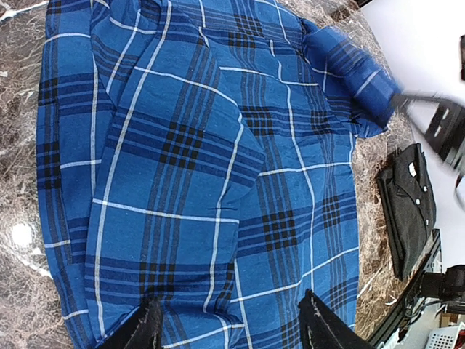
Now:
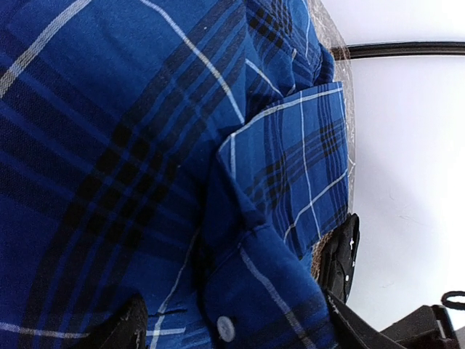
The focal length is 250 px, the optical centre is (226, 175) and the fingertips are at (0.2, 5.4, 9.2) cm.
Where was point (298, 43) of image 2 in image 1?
[272, 34]
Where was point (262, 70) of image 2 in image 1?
[245, 67]
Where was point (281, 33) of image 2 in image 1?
[251, 38]
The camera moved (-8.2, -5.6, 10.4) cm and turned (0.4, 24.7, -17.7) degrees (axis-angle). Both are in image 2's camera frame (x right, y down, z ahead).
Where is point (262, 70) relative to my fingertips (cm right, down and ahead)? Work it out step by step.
Match in image 1: (245, 67)
Lens distortion: small
With the camera's turn undone = (245, 67) rotated by (-0.4, -24.7, 17.7) degrees = (169, 60)
Shift in x = 169 - 262 = -93 px
Pixels from centre = 169 - 226 = -57 px
Depth = (focal length · move right - pixels from centre · move ahead) / shift = (250 · (-8.2) - (-57) · 10.4) / (-93) = (-2050 - (-592.8)) / (-93) = -1457.2 / (-93) = 15.7 cm
Right of the camera ≈ 2.5 cm
Down from the camera ≈ -7.0 cm
Offset = (right, down, depth) - fingertips = (2.5, -7.0, 15.7) - (0.2, 5.4, 9.2) = (2.3, -12.4, 6.5) cm
Between the fingers? no
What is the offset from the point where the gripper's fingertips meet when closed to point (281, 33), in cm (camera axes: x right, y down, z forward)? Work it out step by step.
Match in image 1: (251, 38)
Lens distortion: large, but it has little effect on this depth
With the camera's turn undone = (251, 38) rotated by (-0.4, -24.7, 17.7) degrees = (184, 36)
Shift in x = 184 - 281 = -97 px
Pixels from centre = 184 - 226 = -42 px
Depth = (focal length · move right - pixels from centre · move ahead) / shift = (250 · (-8.2) - (-42) · 10.4) / (-97) = (-2050 - (-436.8)) / (-97) = -1613.2 / (-97) = 16.6 cm
Right of the camera ≈ 4.2 cm
Down from the camera ≈ -10.8 cm
Offset = (right, down, depth) - fingertips = (4.2, -10.8, 16.6) - (0.2, 5.4, 9.2) = (4.0, -16.2, 7.4) cm
Between the fingers? no
